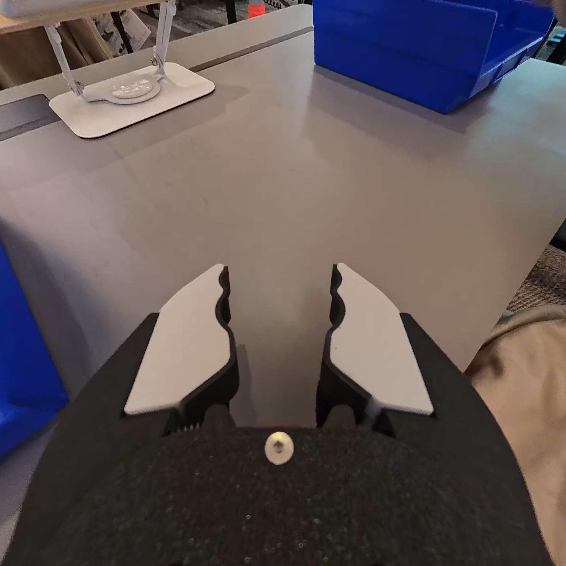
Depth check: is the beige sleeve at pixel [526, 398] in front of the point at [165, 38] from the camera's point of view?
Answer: yes
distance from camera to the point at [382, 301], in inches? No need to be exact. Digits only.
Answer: 4
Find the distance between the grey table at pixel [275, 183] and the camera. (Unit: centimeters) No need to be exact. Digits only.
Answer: 27
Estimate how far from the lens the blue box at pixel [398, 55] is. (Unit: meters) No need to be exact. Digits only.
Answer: 0.33
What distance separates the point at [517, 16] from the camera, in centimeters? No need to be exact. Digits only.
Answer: 36
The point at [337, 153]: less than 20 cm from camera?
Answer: no
